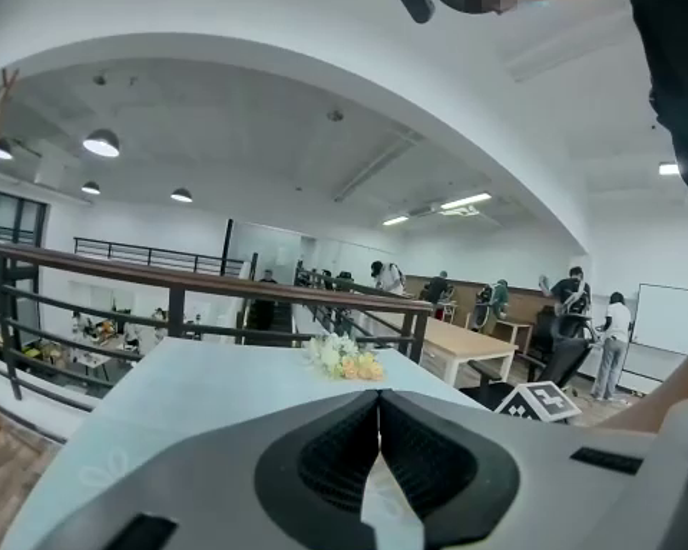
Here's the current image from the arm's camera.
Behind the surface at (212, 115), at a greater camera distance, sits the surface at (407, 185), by 1.5 m.
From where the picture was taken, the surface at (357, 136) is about 3.5 m away.
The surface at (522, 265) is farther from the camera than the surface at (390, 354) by 2.6 m.
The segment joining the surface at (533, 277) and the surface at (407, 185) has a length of 3.4 m.
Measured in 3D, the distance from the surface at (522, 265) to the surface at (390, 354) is 4.3 m.
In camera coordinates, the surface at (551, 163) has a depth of 1.6 m.
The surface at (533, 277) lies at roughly 3.3 m from the camera.
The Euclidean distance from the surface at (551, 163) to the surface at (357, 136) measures 3.0 m.
